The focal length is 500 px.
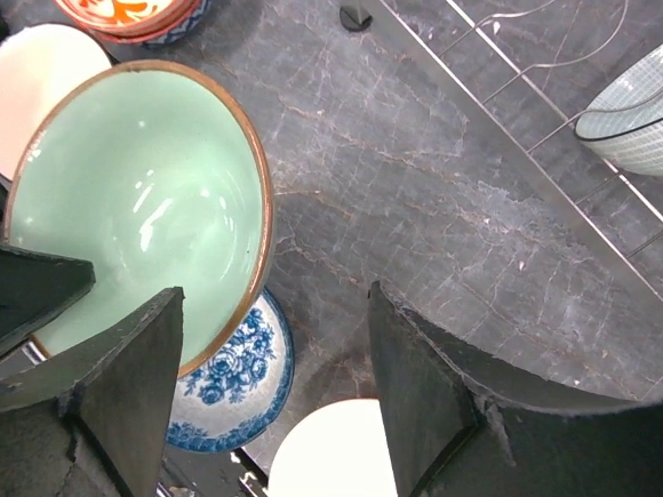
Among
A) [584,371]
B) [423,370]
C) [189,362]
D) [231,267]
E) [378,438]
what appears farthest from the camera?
[584,371]

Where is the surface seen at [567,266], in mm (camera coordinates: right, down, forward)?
(148, 11, 330)

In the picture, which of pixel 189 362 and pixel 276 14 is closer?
pixel 189 362

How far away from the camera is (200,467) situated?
1.150ft

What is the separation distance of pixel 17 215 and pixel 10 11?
0.970 ft

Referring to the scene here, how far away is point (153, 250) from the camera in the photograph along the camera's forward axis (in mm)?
209

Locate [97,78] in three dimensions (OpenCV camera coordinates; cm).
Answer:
(-8.8, -6.4, 17.7)

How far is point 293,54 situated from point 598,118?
0.650 feet

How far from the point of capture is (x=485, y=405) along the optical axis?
68mm

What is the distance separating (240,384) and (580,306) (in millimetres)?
225

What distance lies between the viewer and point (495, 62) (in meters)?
0.338

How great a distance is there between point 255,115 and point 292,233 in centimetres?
9.0

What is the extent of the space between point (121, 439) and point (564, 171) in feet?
1.046

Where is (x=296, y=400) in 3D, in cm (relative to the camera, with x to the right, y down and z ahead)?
(-2.5, 10.6, 34.5)

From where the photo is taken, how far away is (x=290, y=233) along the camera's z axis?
34.9cm

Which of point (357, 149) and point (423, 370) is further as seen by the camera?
point (357, 149)

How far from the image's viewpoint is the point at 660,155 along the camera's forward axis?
0.751 feet

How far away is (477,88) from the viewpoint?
1.111 feet

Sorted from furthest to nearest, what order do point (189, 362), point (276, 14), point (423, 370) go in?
point (276, 14) → point (189, 362) → point (423, 370)

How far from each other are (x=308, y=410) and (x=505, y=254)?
0.555 feet

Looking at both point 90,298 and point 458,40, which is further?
point 458,40

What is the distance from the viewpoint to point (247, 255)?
17.9 centimetres

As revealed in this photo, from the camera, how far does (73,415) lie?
66 millimetres
